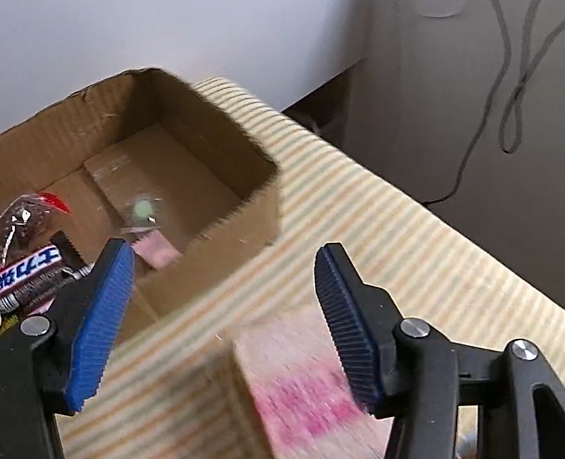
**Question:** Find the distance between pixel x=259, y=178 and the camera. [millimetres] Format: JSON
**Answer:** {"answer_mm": 245}

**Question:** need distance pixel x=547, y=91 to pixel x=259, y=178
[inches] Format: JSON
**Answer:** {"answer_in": 16.5}

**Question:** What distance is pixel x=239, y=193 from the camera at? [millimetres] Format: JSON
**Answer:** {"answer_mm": 279}

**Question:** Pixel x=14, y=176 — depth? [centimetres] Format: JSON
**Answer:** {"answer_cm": 25.7}

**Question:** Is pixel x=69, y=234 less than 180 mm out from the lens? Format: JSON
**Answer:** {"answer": false}

